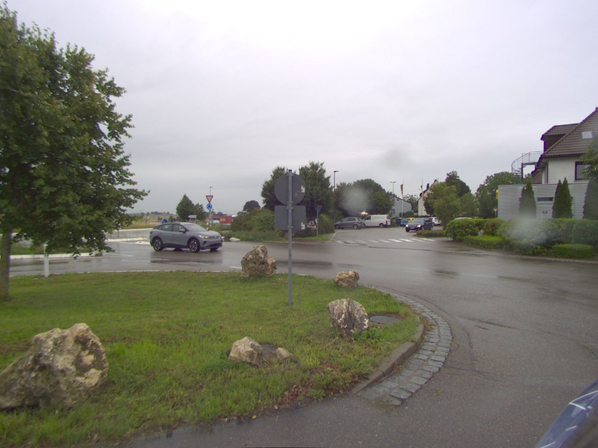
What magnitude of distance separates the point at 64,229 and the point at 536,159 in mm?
42240

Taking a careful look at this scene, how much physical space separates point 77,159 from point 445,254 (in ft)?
48.9

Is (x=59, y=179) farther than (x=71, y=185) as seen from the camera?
No

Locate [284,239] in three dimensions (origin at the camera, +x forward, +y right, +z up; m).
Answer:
(28.57, -1.15, -1.11)

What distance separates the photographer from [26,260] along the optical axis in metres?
18.1

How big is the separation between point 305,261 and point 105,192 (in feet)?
27.4

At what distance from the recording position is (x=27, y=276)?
1214cm

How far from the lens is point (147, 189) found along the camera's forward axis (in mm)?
8696

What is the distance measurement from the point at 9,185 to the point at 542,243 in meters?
20.0

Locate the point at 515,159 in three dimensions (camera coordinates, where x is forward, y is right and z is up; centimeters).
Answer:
(3876, 2199, 628)

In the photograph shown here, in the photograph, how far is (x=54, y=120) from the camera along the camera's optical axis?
6.61m

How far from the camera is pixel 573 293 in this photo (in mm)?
8321

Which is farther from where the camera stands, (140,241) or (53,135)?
(140,241)

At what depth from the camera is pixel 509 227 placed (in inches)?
744

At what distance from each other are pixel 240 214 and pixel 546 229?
30.4 metres

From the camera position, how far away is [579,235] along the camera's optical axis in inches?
705

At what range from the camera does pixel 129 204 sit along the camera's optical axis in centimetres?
867

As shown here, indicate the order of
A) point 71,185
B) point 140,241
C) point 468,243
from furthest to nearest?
point 140,241, point 468,243, point 71,185

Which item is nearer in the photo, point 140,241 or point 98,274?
point 98,274

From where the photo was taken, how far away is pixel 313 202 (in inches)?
1220

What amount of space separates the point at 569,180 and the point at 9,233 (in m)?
38.9

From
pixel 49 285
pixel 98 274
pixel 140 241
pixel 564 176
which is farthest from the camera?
pixel 564 176

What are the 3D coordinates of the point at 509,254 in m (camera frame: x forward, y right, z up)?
(17.61, 9.71, -1.37)
